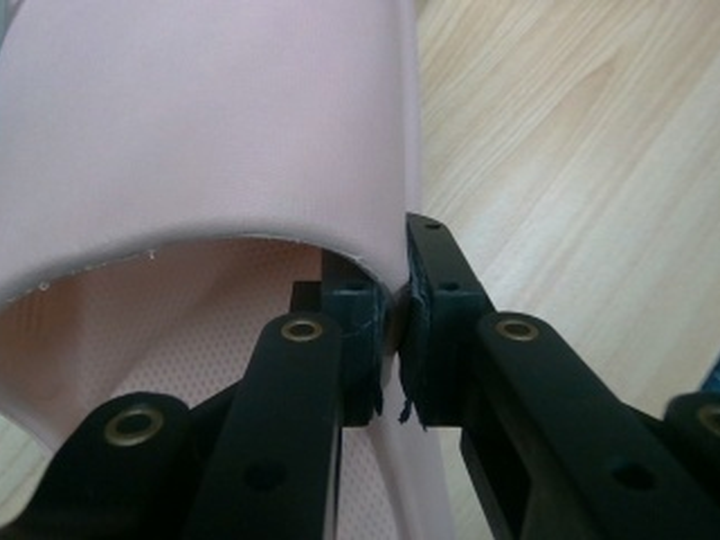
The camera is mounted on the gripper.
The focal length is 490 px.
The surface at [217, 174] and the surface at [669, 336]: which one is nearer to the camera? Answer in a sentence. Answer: Pretty sure it's the surface at [217, 174].
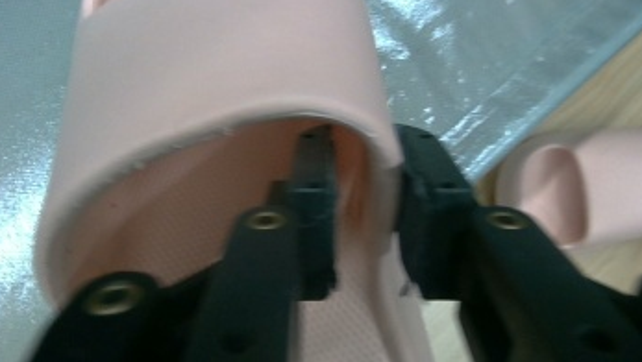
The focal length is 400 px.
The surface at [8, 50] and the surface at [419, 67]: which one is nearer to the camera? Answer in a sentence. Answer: Pretty sure it's the surface at [419, 67].
